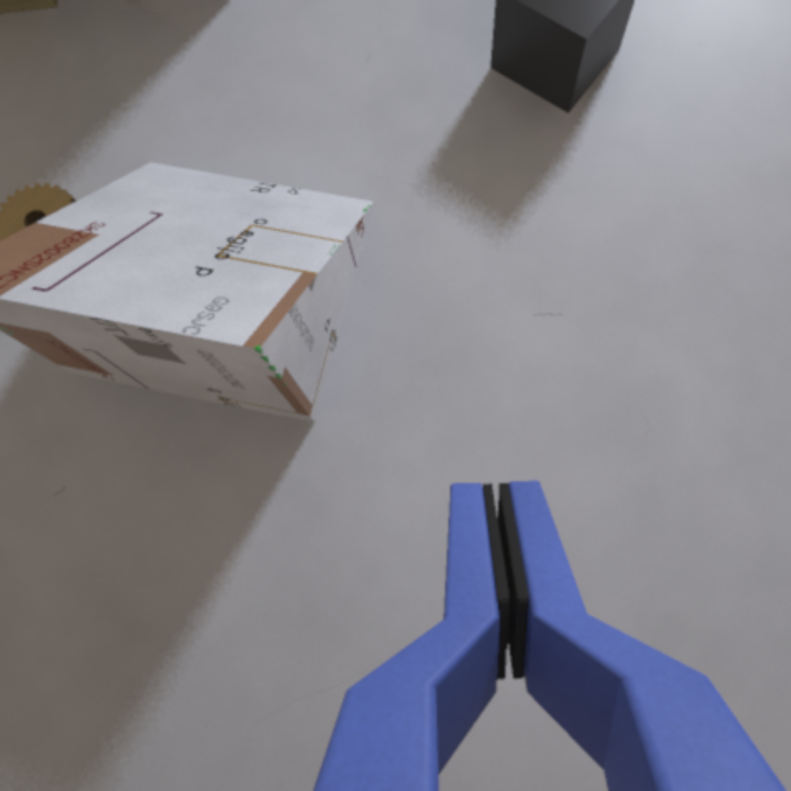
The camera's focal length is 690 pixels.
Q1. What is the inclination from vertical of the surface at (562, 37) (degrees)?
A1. 1°.

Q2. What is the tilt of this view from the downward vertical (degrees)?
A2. 17°.

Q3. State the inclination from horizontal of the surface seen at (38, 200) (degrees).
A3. 0°.

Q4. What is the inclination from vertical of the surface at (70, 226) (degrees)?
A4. 51°.

